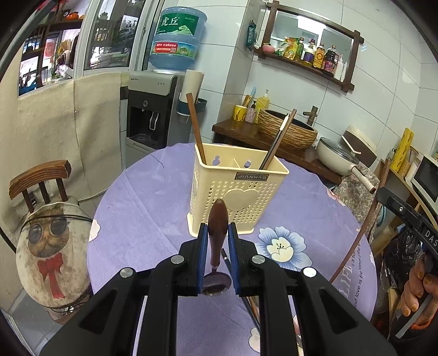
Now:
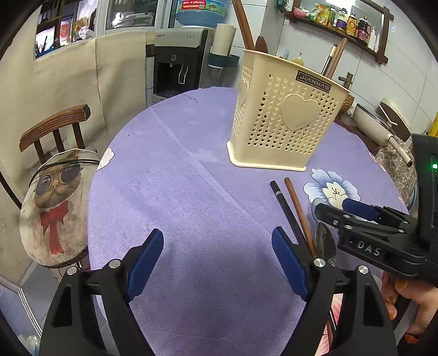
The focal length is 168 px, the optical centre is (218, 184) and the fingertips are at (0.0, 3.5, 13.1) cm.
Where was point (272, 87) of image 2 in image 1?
[215, 188]
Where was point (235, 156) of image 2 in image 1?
[192, 229]
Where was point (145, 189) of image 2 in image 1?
[129, 260]
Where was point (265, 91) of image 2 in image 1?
[209, 192]
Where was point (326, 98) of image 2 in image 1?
[264, 184]
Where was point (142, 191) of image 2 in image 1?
[127, 261]
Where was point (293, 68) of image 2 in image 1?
[232, 171]
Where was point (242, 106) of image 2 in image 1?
[195, 196]
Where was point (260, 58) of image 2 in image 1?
[204, 170]
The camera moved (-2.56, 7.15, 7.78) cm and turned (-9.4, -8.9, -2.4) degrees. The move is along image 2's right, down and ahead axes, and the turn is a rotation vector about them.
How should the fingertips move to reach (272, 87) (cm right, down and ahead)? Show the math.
Same point in image 1: (215, 188)
Lens distortion: too large to triangulate
Estimated depth ≈ 15.1 cm
Right of the camera ≈ 5.7 cm
Down from the camera ≈ -10.4 cm
Offset = (right, down, depth) - fingertips = (5.7, -10.4, 15.1) - (0.0, 3.5, 13.1) = (5.7, -13.9, 2.0) cm
Between the fingers? no
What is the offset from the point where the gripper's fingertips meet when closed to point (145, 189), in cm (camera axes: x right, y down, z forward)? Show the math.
Same point in image 1: (129, 260)
Lens distortion: too large to triangulate
Estimated depth ≈ 18.3 cm
Right of the camera ≈ -8.5 cm
Down from the camera ≈ 0.6 cm
Offset = (right, down, depth) - fingertips = (-8.5, 0.6, 18.3) - (0.0, 3.5, 13.1) = (-8.5, -2.9, 5.2) cm
Between the fingers? no
